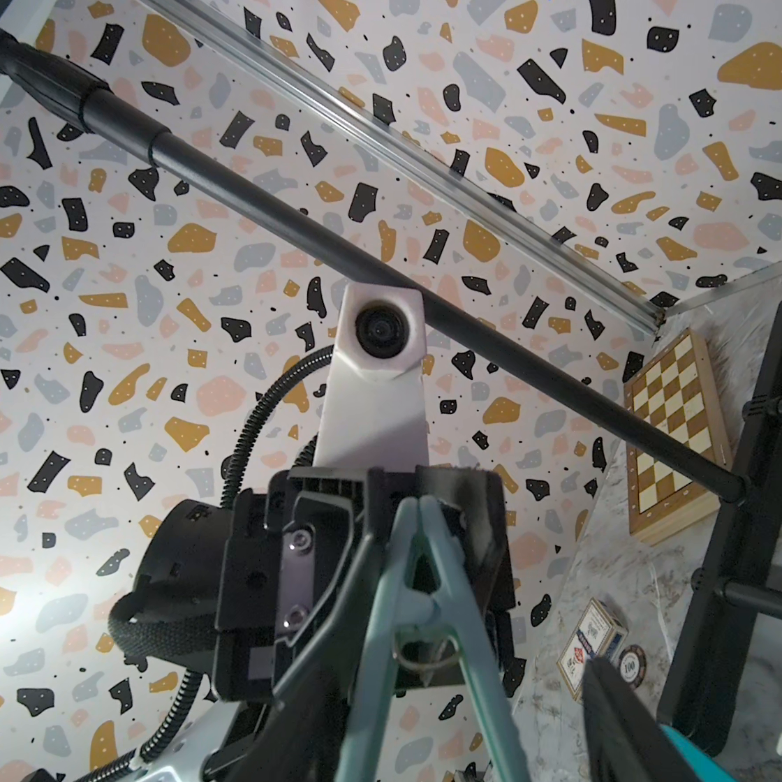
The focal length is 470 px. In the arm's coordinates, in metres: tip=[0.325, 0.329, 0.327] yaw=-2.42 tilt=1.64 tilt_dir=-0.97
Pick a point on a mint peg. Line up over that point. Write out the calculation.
Mint peg: at (423, 617)
Going straight down, the gripper lands at: (463, 683)
Offset right in the picture ~ 0.006 m, after correcting for the viewing angle (in raw pixels, the point is left of the landing spot)
Offset up in the picture ~ 0.004 m
Picture right, in the arm's axes = (cos(yaw), sin(yaw)) = (cos(-2.42), sin(-2.42)) = (-0.751, -0.661)
Picture up, in the arm's axes = (-sin(yaw), cos(yaw)) = (0.661, -0.751)
Move = offset right * picture right + offset up * picture up = 0.006 * (-0.751, -0.661) + 0.004 * (0.661, -0.751) = (-0.002, -0.007) m
New position = tip + move = (0.325, 0.329) + (-0.002, -0.007) = (0.323, 0.322) m
Distance to move = sqrt((-0.002)**2 + (-0.007)**2) = 0.007 m
Lined up to begin with (within 0.02 m)? 0.007 < 0.02, so yes
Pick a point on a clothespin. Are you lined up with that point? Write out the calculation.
Clothespin: at (380, 652)
Going straight down, the gripper lands at: (463, 683)
Offset right in the picture ~ -0.001 m
Offset up in the picture ~ -0.002 m
Picture right, in the arm's axes = (cos(yaw), sin(yaw)) = (cos(-2.42), sin(-2.42)) = (-0.751, -0.661)
Picture up, in the arm's axes = (-sin(yaw), cos(yaw)) = (0.661, -0.751)
Move = offset right * picture right + offset up * picture up = -0.001 * (-0.751, -0.661) + (-0.002) * (0.661, -0.751) = (-0.001, 0.002) m
New position = tip + move = (0.325, 0.329) + (-0.001, 0.002) = (0.324, 0.331) m
Distance to move = sqrt((-0.001)**2 + 0.002**2) = 0.002 m
Lined up (within 0.02 m)? 0.002 < 0.02, so yes
